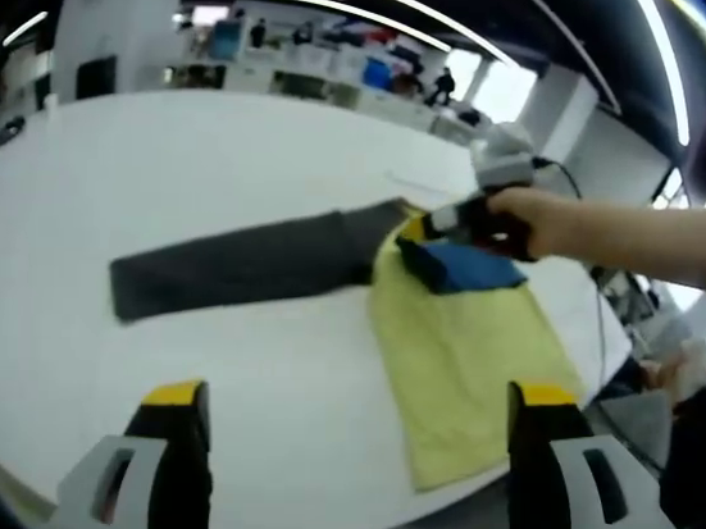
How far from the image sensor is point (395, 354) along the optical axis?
0.27 metres

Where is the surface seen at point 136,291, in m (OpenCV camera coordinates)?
(-0.219, 0.026, 0.211)

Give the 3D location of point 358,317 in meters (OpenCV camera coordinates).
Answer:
(0.005, 0.056, 0.290)

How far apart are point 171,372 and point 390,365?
0.678 ft

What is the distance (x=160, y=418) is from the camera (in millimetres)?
64

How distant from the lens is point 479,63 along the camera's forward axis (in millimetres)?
4323

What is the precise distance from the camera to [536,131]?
3.37 meters

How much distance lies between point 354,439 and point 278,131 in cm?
65.0

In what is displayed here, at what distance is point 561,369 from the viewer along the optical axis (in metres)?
0.32

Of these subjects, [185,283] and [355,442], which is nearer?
[355,442]

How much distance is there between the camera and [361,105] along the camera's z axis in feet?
7.01

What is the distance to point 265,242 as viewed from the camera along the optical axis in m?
0.32

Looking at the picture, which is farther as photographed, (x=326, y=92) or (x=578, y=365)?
(x=326, y=92)

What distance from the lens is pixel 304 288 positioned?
29.1cm

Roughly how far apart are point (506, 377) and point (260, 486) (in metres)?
0.30

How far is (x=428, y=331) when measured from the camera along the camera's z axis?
0.985 feet

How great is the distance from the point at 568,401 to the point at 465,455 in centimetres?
18.9

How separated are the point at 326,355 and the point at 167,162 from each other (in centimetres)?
42.9

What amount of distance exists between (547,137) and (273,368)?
479.1 centimetres

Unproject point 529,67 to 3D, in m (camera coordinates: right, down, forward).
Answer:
(3.383, -3.848, 3.360)

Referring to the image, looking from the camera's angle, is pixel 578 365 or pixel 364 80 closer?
pixel 578 365

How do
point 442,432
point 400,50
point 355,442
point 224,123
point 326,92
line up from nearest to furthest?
point 355,442, point 442,432, point 224,123, point 326,92, point 400,50

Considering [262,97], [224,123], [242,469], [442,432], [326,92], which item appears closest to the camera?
[242,469]
